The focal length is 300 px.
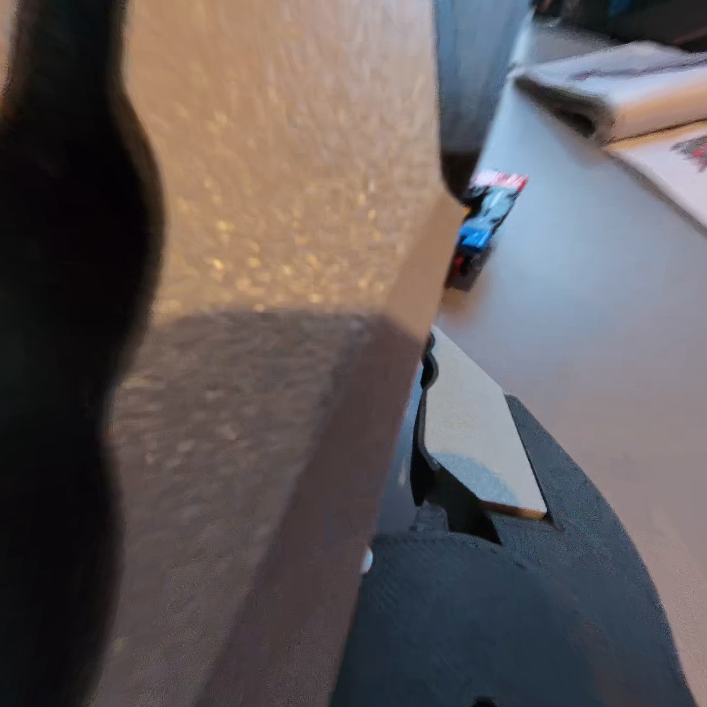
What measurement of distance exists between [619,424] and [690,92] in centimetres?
36.9

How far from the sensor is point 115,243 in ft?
0.105

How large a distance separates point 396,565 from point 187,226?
0.057 m

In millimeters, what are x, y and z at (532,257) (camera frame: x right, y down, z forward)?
(148, -79, 246)

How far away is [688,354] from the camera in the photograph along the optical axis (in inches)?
7.11

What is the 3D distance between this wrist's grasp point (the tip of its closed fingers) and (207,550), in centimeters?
12.4

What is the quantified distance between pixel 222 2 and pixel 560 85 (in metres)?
0.507

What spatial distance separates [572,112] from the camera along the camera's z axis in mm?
349

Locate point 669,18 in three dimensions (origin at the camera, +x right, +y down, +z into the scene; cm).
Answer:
(44.6, -47.2, 41.8)

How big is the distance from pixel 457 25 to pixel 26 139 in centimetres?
4.5

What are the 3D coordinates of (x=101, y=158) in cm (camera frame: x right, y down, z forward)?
(-2.6, -2.0, 3.1)

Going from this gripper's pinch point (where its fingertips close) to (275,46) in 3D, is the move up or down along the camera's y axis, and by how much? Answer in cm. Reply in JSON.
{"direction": "up", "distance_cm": 1.7}

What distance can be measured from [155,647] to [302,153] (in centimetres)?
6.0

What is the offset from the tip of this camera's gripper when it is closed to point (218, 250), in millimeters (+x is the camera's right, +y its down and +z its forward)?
(-14, 3, -121)

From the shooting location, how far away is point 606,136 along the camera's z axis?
308mm

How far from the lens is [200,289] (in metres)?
0.032

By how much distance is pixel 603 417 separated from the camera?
16.8 centimetres

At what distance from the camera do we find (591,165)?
0.305m

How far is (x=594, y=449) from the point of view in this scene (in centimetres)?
16.0

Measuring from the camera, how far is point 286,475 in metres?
0.036

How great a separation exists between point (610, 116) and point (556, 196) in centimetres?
10.8

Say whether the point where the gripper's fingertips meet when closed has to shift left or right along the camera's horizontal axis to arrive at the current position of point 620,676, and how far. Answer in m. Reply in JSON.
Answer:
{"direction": "right", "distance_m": 0.035}
